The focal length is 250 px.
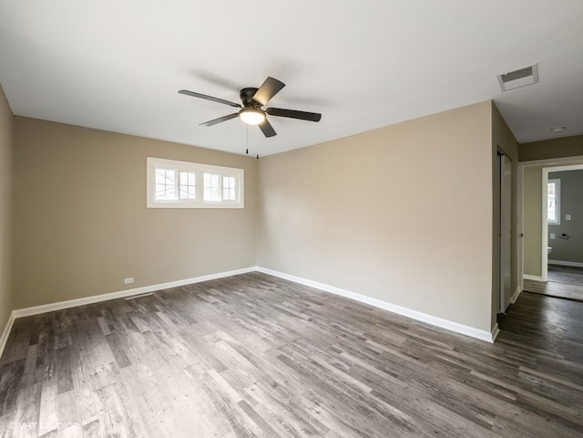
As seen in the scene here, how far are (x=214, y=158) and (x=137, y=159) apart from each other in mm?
1409

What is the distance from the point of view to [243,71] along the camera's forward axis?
220 cm

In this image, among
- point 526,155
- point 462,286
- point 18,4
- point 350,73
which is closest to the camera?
point 18,4

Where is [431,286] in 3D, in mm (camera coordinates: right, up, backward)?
(1774, -850, -3117)

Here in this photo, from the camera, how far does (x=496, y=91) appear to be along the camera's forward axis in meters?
2.47

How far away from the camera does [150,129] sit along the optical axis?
380cm

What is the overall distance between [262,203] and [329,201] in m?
1.94

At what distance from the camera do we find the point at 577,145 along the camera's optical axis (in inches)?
145

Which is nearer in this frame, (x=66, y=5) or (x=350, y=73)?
(x=66, y=5)

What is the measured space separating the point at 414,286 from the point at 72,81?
447cm

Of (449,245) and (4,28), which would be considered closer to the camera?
(4,28)

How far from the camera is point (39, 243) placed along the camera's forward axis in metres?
3.38

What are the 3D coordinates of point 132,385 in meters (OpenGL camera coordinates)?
(-1.28, -1.34, -1.98)

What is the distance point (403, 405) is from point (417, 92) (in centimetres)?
282

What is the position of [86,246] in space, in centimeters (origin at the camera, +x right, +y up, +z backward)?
(-312, -42, -373)

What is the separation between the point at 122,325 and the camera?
3.04 metres

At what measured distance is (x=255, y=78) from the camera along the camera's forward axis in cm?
231

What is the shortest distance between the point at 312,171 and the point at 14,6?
12.4 feet

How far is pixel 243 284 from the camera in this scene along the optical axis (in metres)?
4.77

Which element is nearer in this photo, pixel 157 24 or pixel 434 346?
pixel 157 24

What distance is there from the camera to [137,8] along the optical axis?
1531mm

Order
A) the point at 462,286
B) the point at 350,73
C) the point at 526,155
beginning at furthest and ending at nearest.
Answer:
the point at 526,155, the point at 462,286, the point at 350,73

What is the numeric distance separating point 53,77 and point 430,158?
13.5ft
